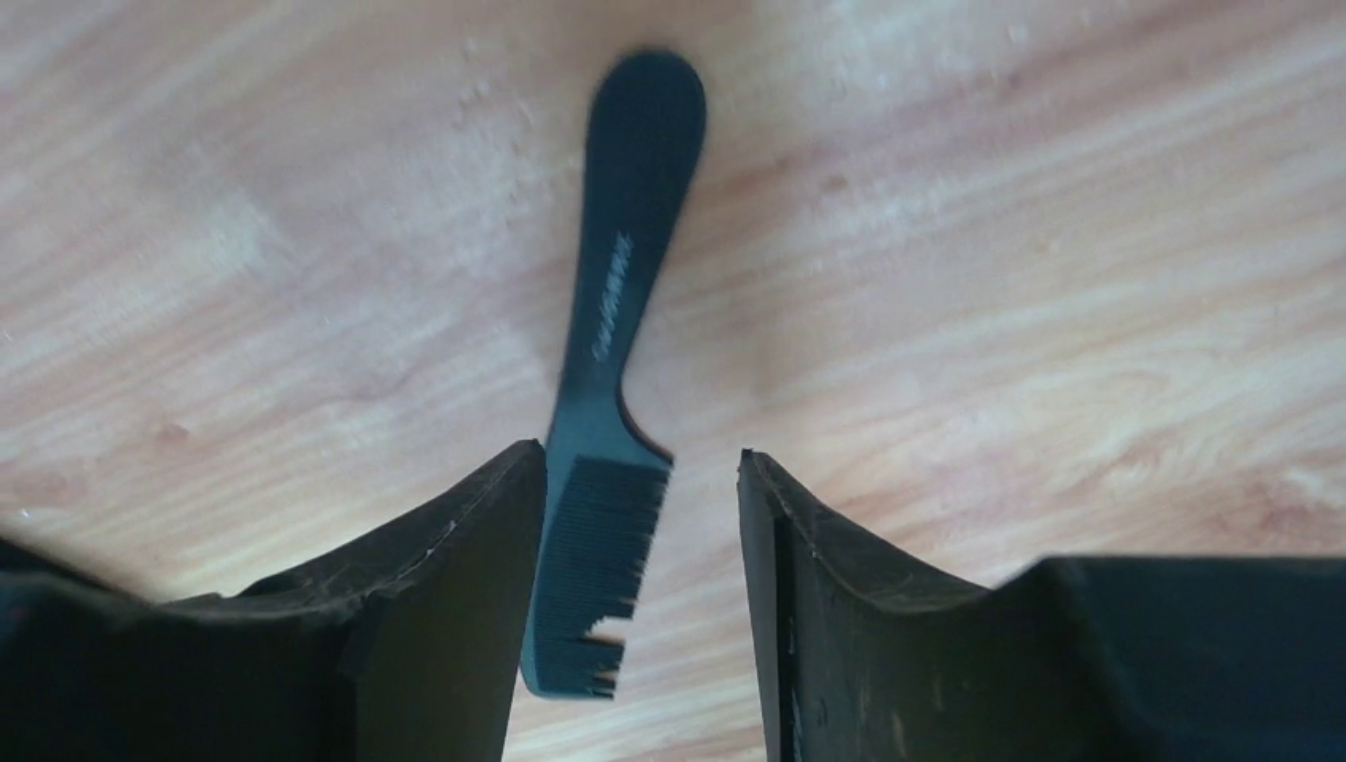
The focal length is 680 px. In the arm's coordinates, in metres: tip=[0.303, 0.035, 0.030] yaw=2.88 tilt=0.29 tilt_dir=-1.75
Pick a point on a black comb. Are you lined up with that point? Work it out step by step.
Black comb: pixel (610, 467)
Where the gripper would land: (644, 410)
Error right in the picture ~ -0.009 m
Error up in the picture ~ -0.018 m
Picture right, in the arm's axes = (cos(yaw), sin(yaw)) = (cos(2.88), sin(2.88)) = (-0.966, 0.259)
Picture up, in the arm's axes = (-sin(yaw), cos(yaw)) = (-0.259, -0.966)
Move = error right * picture right + error up * picture up = -0.009 * (-0.966, 0.259) + (-0.018) * (-0.259, -0.966) = (0.013, 0.015) m
Target = tip + move = (0.303, 0.035) + (0.013, 0.015) = (0.316, 0.050) m
Distance to move = sqrt(0.013**2 + 0.015**2) = 0.01985 m
Lined up (within 0.02 m)? 0.01985 < 0.02, so yes
